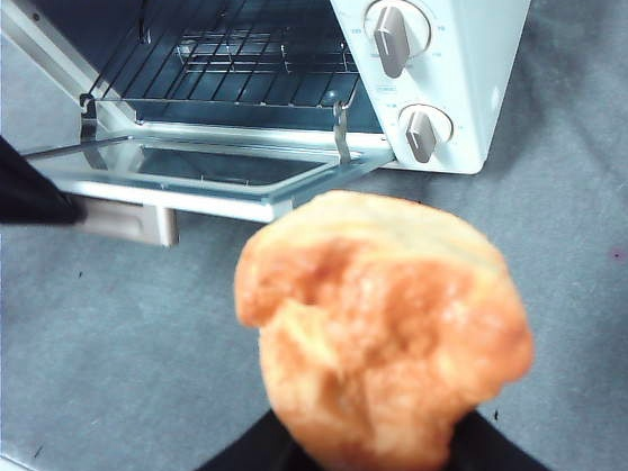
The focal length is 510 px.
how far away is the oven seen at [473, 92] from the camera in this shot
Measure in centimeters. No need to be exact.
30 cm
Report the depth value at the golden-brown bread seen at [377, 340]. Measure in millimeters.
75 mm
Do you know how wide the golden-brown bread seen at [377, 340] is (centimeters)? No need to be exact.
4 cm
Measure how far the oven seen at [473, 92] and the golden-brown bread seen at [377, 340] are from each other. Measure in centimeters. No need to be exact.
26 cm
